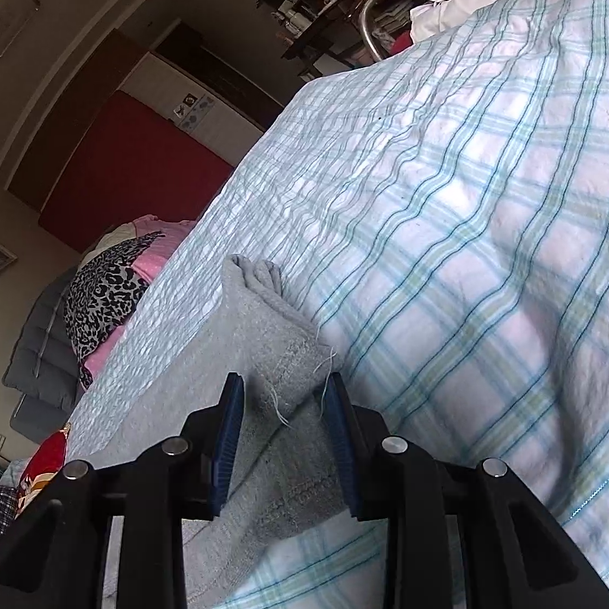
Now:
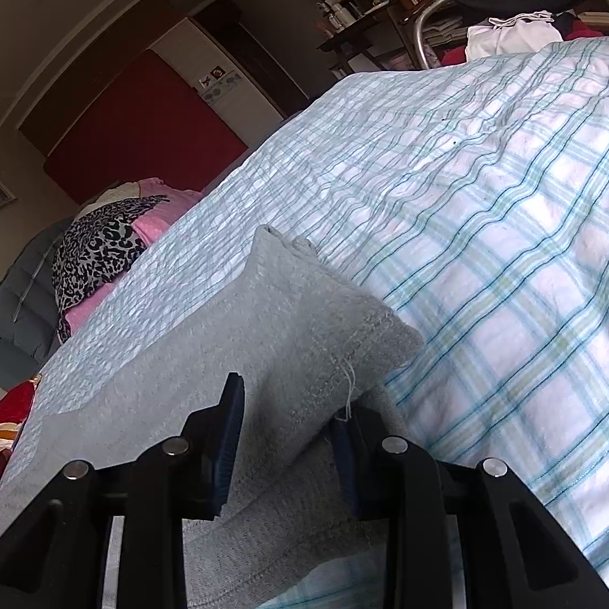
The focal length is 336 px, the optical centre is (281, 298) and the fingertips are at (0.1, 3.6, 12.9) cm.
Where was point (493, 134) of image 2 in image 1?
[416, 125]
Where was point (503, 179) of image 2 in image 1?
[420, 172]
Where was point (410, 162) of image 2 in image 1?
[353, 168]
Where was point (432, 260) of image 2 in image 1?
[356, 268]
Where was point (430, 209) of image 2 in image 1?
[357, 218]
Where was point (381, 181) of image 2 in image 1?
[329, 193]
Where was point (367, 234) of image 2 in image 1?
[313, 250]
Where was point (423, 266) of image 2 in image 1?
[348, 275]
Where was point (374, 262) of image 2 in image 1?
[313, 278]
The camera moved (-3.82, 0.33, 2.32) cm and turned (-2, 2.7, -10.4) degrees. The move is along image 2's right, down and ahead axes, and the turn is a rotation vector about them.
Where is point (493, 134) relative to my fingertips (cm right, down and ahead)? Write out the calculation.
Match in image 1: (416, 125)
Lens distortion: too large to triangulate
Depth: about 17.0 cm
Right of the camera: about 14.1 cm
Down from the camera: about -11.0 cm
From the fingertips = (right, down, depth) - fingertips = (14.1, -11.0, 17.0) - (0.1, 3.6, 12.9) = (14.0, -14.6, 4.1) cm
Between the fingers? no
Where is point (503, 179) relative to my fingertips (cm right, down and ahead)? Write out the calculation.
Match in image 1: (420, 172)
Lens distortion: too large to triangulate
Depth: about 13.8 cm
Right of the camera: about 11.6 cm
Down from the camera: about -6.2 cm
From the fingertips = (right, down, depth) - fingertips = (11.6, -6.2, 13.8) - (0.1, 3.6, 12.9) = (11.5, -9.8, 0.9) cm
Between the fingers? no
